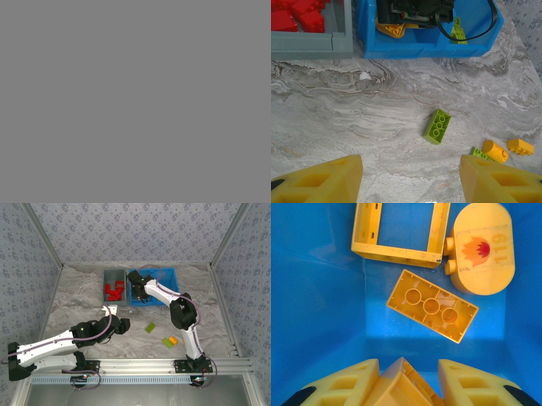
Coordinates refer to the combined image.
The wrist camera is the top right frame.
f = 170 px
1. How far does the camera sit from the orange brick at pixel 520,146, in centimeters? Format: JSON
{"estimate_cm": 36.9}
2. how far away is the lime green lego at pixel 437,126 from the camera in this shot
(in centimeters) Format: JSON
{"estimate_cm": 32.8}
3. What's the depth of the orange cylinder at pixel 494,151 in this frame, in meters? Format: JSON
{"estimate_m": 0.342}
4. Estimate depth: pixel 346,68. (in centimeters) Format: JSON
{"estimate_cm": 30.8}
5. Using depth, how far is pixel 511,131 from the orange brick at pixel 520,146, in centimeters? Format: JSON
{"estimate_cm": 5.7}
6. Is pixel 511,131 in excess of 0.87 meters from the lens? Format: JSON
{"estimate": false}
